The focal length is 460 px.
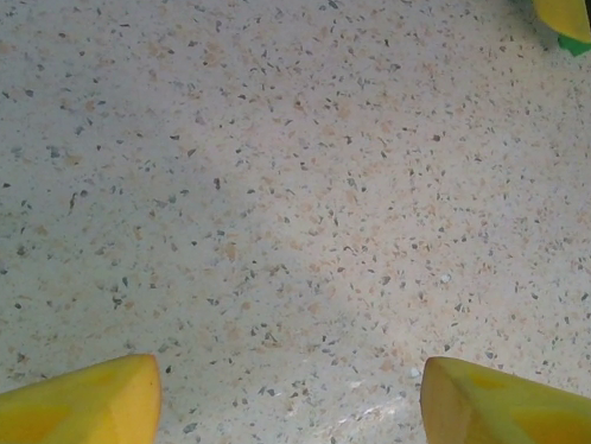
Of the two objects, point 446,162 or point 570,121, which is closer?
point 446,162

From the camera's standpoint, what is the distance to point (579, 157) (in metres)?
0.246

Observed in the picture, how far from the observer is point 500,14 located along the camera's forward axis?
23.9 centimetres

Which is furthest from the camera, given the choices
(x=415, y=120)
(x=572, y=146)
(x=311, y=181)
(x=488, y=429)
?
(x=572, y=146)

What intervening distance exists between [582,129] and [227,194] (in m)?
0.202

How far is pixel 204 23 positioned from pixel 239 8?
0.016 m

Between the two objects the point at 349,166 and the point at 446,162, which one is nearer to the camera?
the point at 349,166

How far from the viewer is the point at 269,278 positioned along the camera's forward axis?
16.8 cm

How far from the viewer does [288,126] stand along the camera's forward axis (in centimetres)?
18.0

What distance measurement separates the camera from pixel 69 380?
0.076m

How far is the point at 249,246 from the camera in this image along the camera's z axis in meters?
0.167

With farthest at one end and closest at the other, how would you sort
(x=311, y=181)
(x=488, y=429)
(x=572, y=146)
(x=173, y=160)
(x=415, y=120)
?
(x=572, y=146) → (x=415, y=120) → (x=311, y=181) → (x=173, y=160) → (x=488, y=429)

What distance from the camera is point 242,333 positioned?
16.1cm

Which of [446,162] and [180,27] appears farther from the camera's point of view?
[446,162]

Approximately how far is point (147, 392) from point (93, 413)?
0.020 metres

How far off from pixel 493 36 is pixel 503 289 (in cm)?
12.7

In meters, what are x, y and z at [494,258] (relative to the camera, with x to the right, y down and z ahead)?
(0.090, 0.016, 0.212)

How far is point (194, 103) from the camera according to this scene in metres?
0.166

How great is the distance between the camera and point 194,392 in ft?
0.498

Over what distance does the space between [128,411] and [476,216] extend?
0.177 metres

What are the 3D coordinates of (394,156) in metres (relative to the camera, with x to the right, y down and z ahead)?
(0.042, -0.028, 0.198)

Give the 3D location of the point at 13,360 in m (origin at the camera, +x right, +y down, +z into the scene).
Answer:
(-0.083, 0.041, 0.133)

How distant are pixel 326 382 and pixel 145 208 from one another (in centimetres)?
9.0
